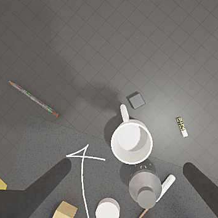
1. The block seen at <65, 210> sits on which side of the fingers, left or right?
left
2. What is the depth gap between the gripper fingertips and the block seen at <65, 210>, along the approach direction only? Report lengths in metres.
0.25 m
3. Quick one: is the screwdriver leftward of the tool tip?
no
4. Say whether the cap is left of the gripper.
yes
5. How far is the screwdriver from the tool's pointing line, up or down, in the wrist camera image? Report lengths in metres.
down 0.13 m
6. Is the cap beyond where the jaws end up after a 0.4 m advance along their pointing direction?
no
